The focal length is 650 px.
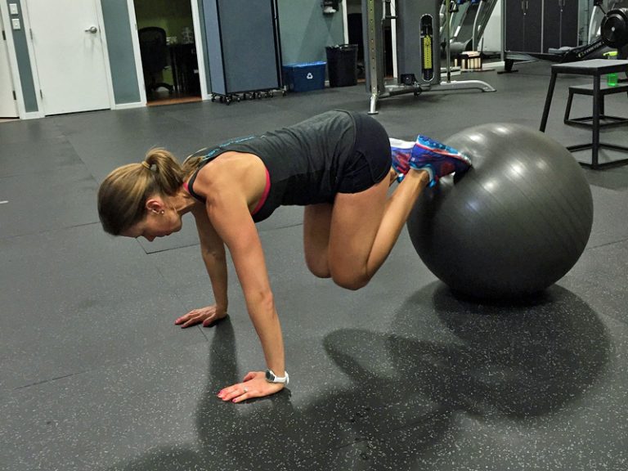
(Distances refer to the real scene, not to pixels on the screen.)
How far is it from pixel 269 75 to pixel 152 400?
23.1ft

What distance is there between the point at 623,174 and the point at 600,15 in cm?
554

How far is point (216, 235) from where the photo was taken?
80.0 inches

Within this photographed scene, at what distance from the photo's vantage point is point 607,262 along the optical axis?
99.3 inches

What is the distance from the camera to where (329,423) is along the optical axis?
1.64 metres

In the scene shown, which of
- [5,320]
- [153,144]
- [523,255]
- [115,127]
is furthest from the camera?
[115,127]

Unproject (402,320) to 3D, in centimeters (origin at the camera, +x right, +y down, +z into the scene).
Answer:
(30, 29, 216)

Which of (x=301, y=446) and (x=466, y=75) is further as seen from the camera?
(x=466, y=75)

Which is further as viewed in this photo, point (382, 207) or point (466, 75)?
point (466, 75)

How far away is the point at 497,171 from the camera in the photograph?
203 cm

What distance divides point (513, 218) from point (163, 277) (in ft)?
4.84

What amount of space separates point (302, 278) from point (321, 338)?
0.54 m

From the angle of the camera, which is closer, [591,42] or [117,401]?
[117,401]

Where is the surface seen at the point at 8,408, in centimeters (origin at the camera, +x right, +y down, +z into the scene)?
(-86, 49, 182)

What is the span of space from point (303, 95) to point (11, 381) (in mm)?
6955

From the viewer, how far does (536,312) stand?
84.4 inches

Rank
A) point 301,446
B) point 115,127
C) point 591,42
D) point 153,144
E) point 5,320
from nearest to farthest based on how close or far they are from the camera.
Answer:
point 301,446 < point 5,320 < point 153,144 < point 115,127 < point 591,42

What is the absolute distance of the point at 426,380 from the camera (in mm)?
1797

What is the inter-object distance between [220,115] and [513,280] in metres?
5.60

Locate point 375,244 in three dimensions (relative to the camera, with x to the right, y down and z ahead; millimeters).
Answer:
(195, 30, 2041)

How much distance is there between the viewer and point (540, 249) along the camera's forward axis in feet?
6.56

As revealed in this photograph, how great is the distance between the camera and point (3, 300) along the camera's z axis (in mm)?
2592

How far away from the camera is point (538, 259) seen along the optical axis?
201 centimetres
